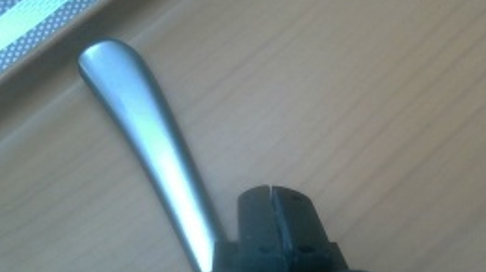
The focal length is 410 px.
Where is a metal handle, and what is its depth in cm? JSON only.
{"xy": [144, 131], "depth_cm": 11.8}
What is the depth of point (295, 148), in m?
0.12
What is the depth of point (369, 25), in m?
0.13
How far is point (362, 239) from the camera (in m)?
0.12
